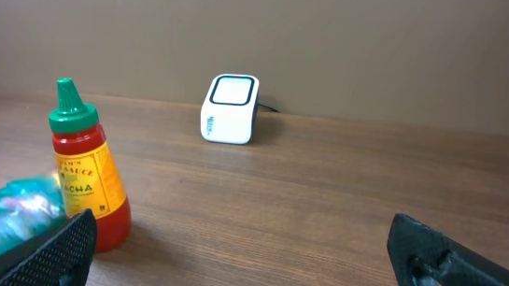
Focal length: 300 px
[request] Starting above the white scanner seen at (230, 109), does the gripper need to move right in the image to reach the sriracha bottle seen at (87, 169)?
[reply] no
[request] Moving at the same steady speed straight from the camera, which could the gripper reach last, the sriracha bottle seen at (87, 169) or the white scanner seen at (230, 109)?
[reply] the white scanner
[request] Would the sriracha bottle seen at (87, 169) need a longer hook than the white scanner seen at (230, 109) to pull it in to the camera?
[reply] no
[request] To widen the gap between the white scanner seen at (230, 109) and the sriracha bottle seen at (87, 169), which way in the picture should the white scanner seen at (230, 109) be slid, right or left?
[reply] right
